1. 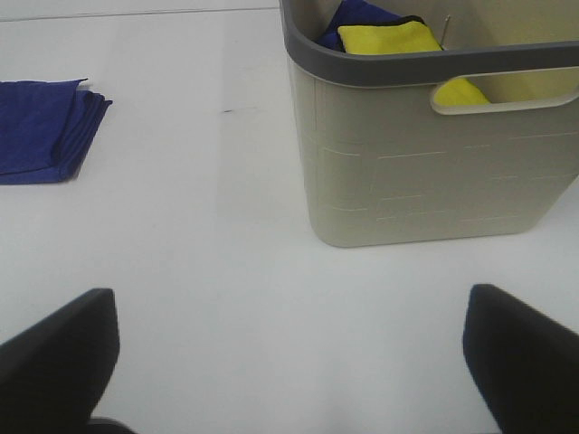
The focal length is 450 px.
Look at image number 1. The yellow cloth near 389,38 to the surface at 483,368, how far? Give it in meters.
0.442 m
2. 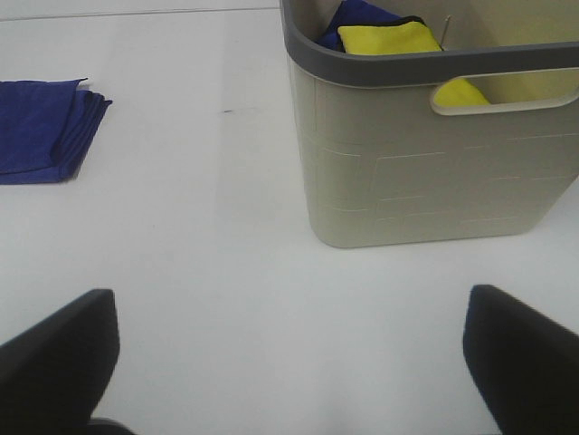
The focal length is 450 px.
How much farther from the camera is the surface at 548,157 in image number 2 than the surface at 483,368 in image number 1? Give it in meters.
0.211 m
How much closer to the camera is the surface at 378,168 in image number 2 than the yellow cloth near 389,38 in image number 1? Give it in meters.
0.172 m
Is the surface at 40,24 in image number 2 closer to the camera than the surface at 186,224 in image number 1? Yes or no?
no
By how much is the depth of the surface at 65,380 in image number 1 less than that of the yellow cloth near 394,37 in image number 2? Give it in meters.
0.399 m
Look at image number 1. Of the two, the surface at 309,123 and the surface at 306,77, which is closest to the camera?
the surface at 306,77
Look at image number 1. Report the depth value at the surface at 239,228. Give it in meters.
0.440 m
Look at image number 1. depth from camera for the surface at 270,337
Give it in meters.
0.371 m
